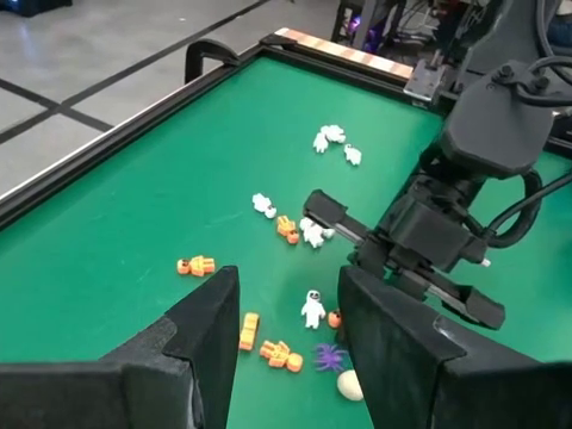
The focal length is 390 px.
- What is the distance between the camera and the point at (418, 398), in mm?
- 66mm
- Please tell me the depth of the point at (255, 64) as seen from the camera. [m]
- 0.730m
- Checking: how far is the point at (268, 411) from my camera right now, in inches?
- 11.5in
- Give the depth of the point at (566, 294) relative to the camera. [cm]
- 44.0cm
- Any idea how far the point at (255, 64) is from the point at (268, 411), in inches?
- 24.3in
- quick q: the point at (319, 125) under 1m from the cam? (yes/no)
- Yes
